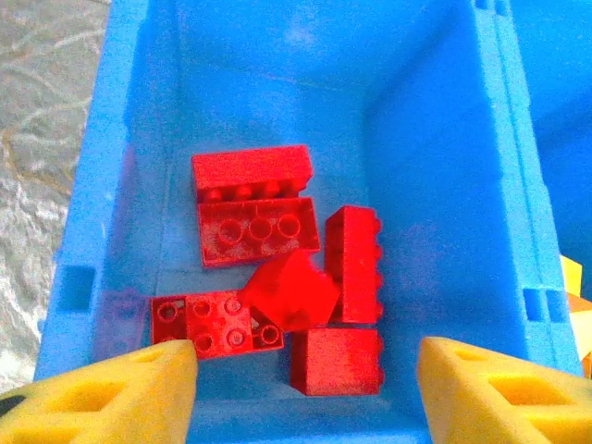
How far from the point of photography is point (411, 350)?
178 millimetres

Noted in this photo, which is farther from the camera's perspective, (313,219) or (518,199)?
(313,219)

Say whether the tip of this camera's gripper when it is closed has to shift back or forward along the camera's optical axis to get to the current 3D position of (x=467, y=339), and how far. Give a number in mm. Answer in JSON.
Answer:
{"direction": "forward", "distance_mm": 50}

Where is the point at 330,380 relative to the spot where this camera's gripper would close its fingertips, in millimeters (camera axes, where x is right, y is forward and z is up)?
(13, 83, -42)

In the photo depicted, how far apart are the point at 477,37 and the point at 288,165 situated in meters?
0.107

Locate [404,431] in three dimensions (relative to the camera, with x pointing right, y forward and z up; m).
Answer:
(0.046, 0.157, -0.091)

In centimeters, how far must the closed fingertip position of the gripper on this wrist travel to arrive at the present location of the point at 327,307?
7.4

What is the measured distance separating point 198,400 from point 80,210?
0.430 ft

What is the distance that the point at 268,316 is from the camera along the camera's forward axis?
16.9cm

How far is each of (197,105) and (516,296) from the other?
0.199 m

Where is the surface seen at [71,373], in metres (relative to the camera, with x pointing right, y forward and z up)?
(-0.045, 0.071, -0.030)

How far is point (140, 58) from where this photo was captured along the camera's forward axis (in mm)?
114

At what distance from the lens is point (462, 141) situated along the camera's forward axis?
160 millimetres

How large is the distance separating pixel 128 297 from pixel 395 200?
14.9cm

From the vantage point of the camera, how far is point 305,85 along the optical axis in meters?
0.254

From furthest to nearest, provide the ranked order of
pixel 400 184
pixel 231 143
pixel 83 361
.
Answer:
1. pixel 231 143
2. pixel 400 184
3. pixel 83 361

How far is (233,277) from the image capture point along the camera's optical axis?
0.206 meters

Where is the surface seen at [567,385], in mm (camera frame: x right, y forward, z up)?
(48, 64, -29)

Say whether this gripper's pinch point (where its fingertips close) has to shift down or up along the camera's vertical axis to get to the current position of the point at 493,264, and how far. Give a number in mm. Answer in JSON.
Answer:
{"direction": "up", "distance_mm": 19}

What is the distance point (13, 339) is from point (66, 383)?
0.144 metres

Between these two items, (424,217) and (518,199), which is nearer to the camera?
(518,199)

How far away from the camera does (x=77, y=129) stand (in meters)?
0.209

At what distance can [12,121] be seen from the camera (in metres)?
0.200

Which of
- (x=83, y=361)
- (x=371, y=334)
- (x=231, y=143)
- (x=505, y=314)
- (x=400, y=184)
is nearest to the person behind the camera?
(x=83, y=361)

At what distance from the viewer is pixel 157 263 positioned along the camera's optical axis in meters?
0.191

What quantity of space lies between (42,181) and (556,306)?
248 millimetres
